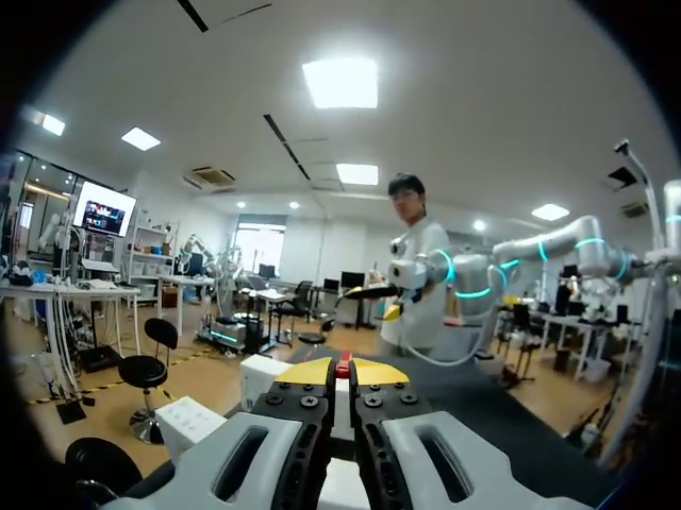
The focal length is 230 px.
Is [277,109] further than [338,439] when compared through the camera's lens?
Yes

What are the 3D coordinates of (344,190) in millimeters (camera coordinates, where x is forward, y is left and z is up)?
(3933, 28, 1303)

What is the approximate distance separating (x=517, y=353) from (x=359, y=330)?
3.176 meters

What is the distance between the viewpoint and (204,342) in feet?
7.712

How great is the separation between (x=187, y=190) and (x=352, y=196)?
12.223 ft

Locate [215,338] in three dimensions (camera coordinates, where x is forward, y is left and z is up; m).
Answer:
(2.304, 1.583, -0.922)

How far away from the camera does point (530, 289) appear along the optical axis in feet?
14.331

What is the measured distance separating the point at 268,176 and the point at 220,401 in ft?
11.280

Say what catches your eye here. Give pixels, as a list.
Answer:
- tape (343, 370)

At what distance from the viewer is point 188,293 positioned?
4.311 metres

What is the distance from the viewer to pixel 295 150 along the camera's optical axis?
2.694 meters

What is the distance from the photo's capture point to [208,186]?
387.5 cm

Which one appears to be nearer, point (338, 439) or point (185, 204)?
point (338, 439)

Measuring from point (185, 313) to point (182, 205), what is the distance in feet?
8.075

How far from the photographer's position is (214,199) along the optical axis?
180.72 inches

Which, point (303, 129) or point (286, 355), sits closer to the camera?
point (303, 129)

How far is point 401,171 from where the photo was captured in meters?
3.001

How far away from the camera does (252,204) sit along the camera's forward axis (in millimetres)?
4889
